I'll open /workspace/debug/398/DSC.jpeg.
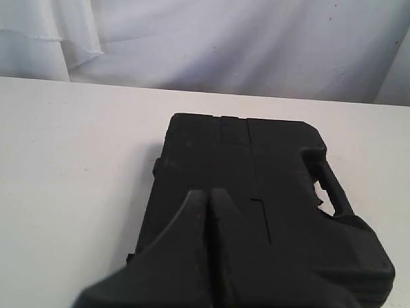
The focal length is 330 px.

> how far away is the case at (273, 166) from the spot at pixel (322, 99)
Just about 62.8 centimeters.
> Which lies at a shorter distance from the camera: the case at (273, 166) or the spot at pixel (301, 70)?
The case at (273, 166) is the nearer one.
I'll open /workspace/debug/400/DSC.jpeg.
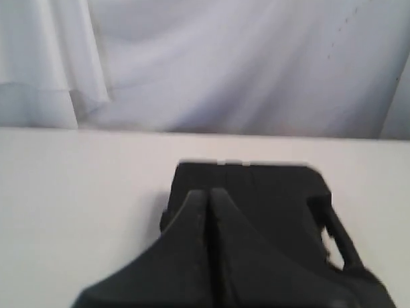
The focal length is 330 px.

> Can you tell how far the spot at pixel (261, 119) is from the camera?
That's 89.1 centimeters.
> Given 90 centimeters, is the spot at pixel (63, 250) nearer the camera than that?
Yes
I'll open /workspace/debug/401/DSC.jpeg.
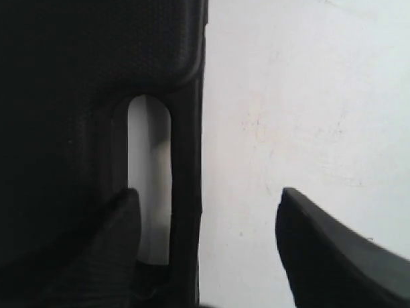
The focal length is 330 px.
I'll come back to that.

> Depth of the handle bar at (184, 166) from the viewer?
Roughly 13.9 centimeters.
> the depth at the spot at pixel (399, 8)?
I'd say 17.1 centimeters.
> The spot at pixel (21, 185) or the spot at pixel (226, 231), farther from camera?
It's the spot at pixel (226, 231).
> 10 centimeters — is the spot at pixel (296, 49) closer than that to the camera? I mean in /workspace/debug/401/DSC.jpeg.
No
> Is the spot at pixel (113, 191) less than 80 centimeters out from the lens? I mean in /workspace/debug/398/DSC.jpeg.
Yes
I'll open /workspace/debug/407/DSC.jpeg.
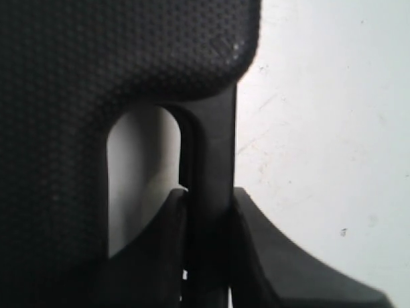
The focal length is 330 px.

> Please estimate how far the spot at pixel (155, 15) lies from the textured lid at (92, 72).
About 1.8 centimeters apart.
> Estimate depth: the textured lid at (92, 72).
The textured lid at (92, 72) sits about 6.9 centimeters away.
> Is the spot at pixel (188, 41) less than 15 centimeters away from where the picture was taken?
Yes
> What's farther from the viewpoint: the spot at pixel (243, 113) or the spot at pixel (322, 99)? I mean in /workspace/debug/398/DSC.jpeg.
The spot at pixel (322, 99), it's more distant.
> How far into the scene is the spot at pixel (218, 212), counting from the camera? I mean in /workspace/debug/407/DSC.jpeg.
Roughly 9.9 centimeters.
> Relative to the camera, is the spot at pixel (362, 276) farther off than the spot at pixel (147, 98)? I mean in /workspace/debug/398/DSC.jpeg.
No
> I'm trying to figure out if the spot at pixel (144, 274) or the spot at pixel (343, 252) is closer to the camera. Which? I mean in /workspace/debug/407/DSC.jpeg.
It's the spot at pixel (144, 274).
